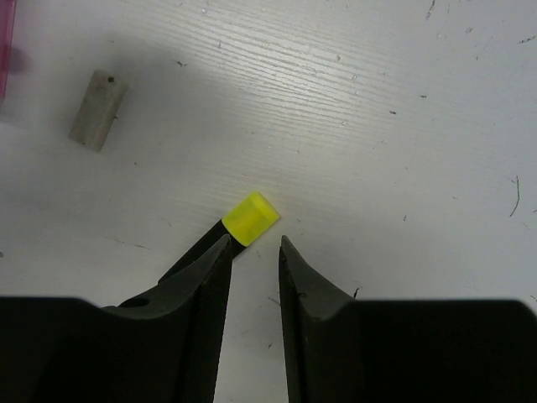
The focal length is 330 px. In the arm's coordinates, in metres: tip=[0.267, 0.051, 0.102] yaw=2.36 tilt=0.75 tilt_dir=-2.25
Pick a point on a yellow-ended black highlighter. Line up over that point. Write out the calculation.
Yellow-ended black highlighter: pixel (252, 217)
Where the gripper would land: (270, 214)
Error right in the picture ≈ -0.012 m
Error up in the picture ≈ -0.002 m
Picture right, in the arm's axes = (cos(yaw), sin(yaw)) = (cos(2.36), sin(2.36)) = (-0.710, 0.704)
Picture up, in the arm's axes = (-sin(yaw), cos(yaw)) = (-0.704, -0.710)
Move = error right × picture right + error up × picture up = -0.012 × (-0.710, 0.704) + (-0.002) × (-0.704, -0.710) = (0.010, -0.007) m
Target = tip + move = (0.267, 0.051) + (0.010, -0.007) = (0.277, 0.044) m
Distance to move = √(0.010² + (-0.007)²) = 0.012 m
Lined up before moving (within 0.02 m)? 0.012 < 0.02, so yes
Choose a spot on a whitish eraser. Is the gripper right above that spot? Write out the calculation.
Whitish eraser: pixel (105, 92)
Where the gripper would land: (270, 214)
Error right in the picture ≈ -0.115 m
Error up in the picture ≈ 0.083 m
Picture right, in the arm's axes = (cos(yaw), sin(yaw)) = (cos(2.36), sin(2.36)) = (-0.710, 0.704)
Picture up, in the arm's axes = (-sin(yaw), cos(yaw)) = (-0.704, -0.710)
Move = error right × picture right + error up × picture up = -0.115 × (-0.710, 0.704) + 0.083 × (-0.704, -0.710) = (0.023, -0.140) m
Target = tip + move = (0.267, 0.051) + (0.023, -0.140) = (0.290, -0.089) m
Distance to move = √(0.023² + (-0.140)²) = 0.142 m
Lined up (within 0.02 m)? 0.142 ≥ 0.02, so no
